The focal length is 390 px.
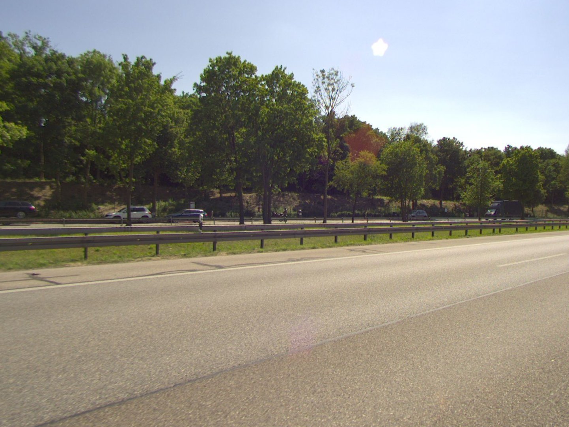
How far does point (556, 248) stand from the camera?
15806 millimetres

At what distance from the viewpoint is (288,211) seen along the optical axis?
60568 millimetres

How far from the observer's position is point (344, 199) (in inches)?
2974

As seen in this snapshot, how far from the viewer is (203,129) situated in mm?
28310

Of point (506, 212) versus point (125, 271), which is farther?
point (506, 212)

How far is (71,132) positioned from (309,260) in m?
45.2

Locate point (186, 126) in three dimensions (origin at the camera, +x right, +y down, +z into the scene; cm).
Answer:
(-751, -645, 3049)

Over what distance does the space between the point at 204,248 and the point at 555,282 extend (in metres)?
11.8

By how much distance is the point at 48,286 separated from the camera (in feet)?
25.1

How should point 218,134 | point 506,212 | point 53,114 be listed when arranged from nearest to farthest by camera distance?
point 218,134 < point 53,114 < point 506,212

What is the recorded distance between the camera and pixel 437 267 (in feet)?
32.9

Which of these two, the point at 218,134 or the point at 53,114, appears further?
the point at 53,114

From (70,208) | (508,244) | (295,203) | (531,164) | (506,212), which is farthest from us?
(506,212)

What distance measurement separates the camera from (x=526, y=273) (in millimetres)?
9144

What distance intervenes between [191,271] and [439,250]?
9.89 metres

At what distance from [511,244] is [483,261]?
7835 mm

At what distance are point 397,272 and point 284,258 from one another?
149 inches

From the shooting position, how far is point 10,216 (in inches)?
1310

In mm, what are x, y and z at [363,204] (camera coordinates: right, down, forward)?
(15566, -1765, 76225)

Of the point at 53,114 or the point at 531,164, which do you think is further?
the point at 531,164

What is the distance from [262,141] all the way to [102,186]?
130 feet

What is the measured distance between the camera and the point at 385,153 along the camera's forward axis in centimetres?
4079

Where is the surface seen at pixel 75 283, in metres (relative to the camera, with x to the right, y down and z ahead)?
(-4.09, 1.33, 7.94)
